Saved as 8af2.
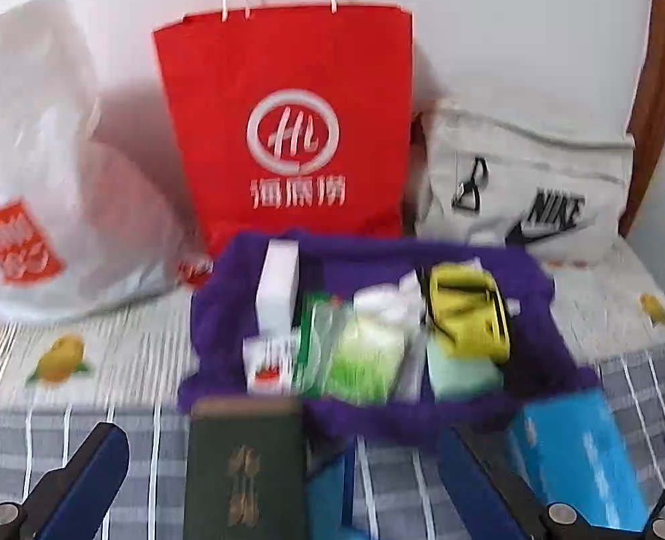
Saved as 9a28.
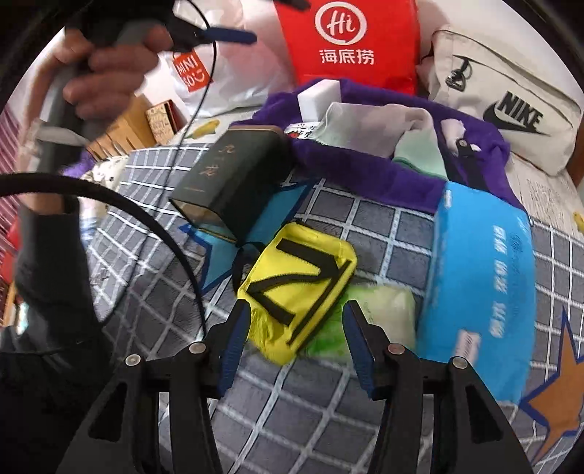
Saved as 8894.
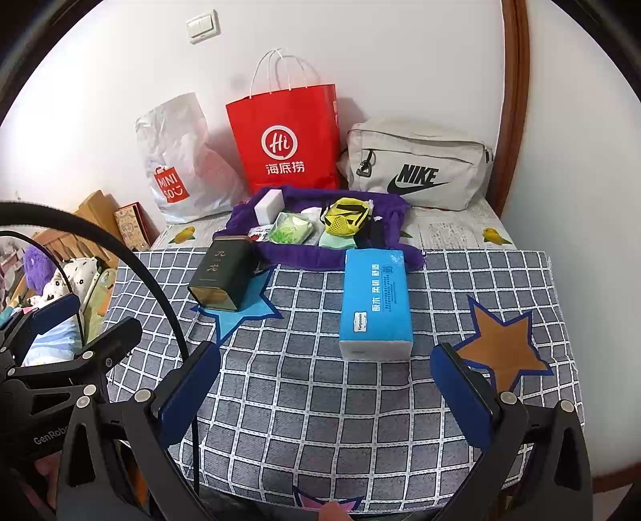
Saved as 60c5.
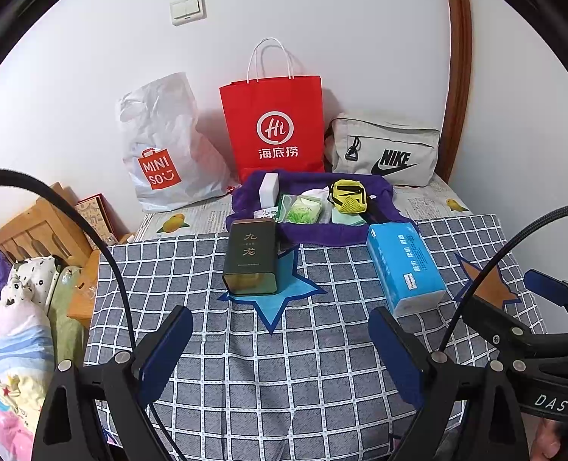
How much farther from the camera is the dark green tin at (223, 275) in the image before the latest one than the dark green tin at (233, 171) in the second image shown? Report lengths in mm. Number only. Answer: 173
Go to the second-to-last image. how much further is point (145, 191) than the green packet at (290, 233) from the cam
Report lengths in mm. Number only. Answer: 250
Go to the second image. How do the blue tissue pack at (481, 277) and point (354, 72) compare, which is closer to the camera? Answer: blue tissue pack at (481, 277)
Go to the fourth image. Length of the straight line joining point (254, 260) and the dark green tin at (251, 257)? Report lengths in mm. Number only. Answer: 8
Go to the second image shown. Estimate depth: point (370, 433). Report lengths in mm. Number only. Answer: 110
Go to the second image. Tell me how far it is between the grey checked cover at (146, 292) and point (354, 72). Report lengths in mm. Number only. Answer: 440
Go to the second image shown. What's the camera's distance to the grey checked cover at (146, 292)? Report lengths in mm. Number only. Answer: 202
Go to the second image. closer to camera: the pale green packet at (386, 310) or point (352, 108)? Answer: pale green packet at (386, 310)
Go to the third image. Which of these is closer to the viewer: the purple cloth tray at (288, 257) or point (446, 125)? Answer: purple cloth tray at (288, 257)
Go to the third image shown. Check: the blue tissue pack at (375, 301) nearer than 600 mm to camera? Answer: yes
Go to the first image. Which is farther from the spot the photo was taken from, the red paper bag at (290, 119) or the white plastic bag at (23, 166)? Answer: red paper bag
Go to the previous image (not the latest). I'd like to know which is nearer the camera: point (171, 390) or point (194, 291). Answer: point (171, 390)
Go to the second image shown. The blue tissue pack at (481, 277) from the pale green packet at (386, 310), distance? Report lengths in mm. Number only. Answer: 66
